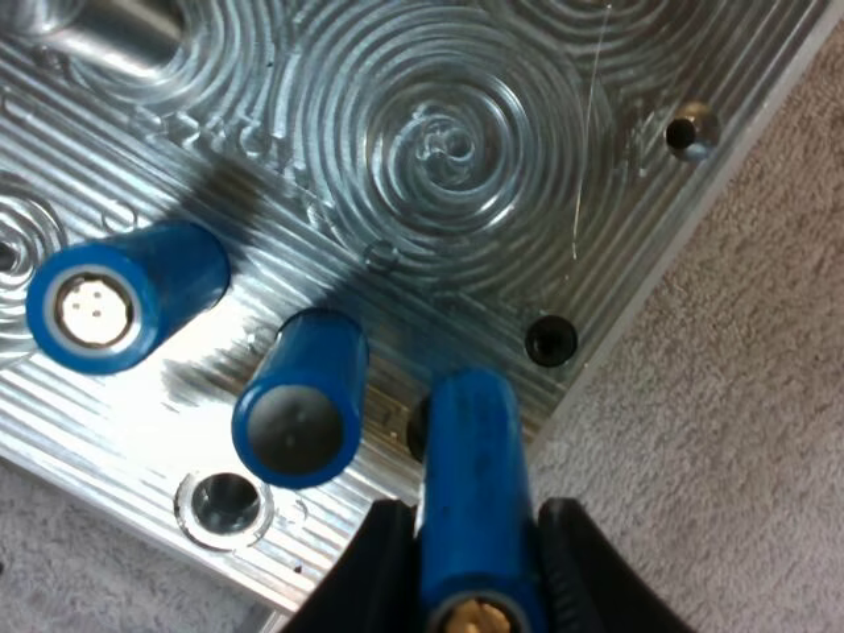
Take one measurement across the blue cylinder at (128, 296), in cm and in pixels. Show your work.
Real size: about 1.7 cm
Edge pixels: (113, 236), (144, 356)
Apparent size = sqrt((144 - 113)^2 + (356 - 236)^2) = 124 px
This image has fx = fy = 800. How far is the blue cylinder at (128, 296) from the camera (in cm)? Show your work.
Depth = focal length * real size / apparent size = 800 * 1.7 / 124 = 11.0 cm
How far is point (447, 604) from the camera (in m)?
0.093
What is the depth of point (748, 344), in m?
0.217
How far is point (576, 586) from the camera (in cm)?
8.6
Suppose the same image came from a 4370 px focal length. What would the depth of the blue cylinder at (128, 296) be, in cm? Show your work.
Depth = focal length * real size / apparent size = 4370 * 1.7 / 124 = 59.9 cm
